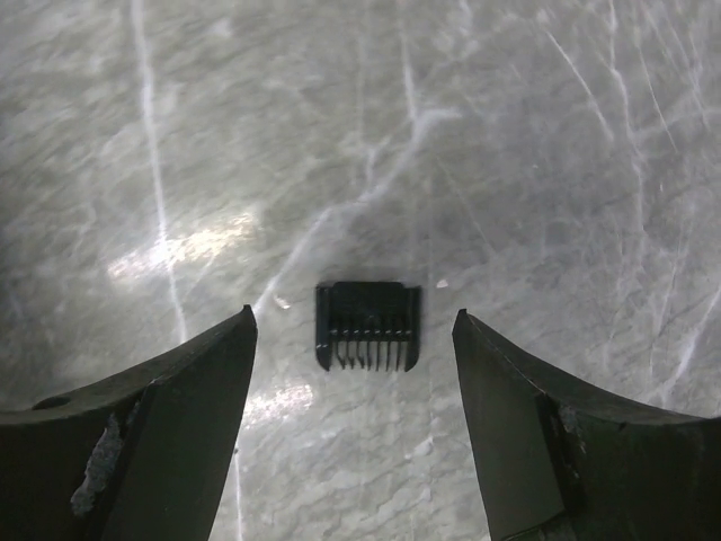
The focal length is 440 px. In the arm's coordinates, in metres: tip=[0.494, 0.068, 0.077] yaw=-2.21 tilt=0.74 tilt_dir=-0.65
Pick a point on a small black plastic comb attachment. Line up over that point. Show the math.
Small black plastic comb attachment: pixel (366, 320)
Where the gripper would land: (358, 293)
Gap right in the picture ≈ 0.004 m
Gap up in the picture ≈ -0.013 m
Picture right, in the arm's axes = (cos(yaw), sin(yaw)) = (cos(-2.21), sin(-2.21)) = (-0.597, -0.803)
Picture up, in the arm's axes = (-sin(yaw), cos(yaw)) = (0.803, -0.597)
Move = gap right · picture right + gap up · picture up = 0.004 · (-0.597, -0.803) + (-0.013) · (0.803, -0.597) = (-0.013, 0.005) m
New position = tip + move = (0.494, 0.068) + (-0.013, 0.005) = (0.481, 0.073) m
Distance to move = √((-0.013)² + 0.005²) = 0.014 m
Lined up before the move (within 0.02 m)? 0.014 < 0.02, so yes
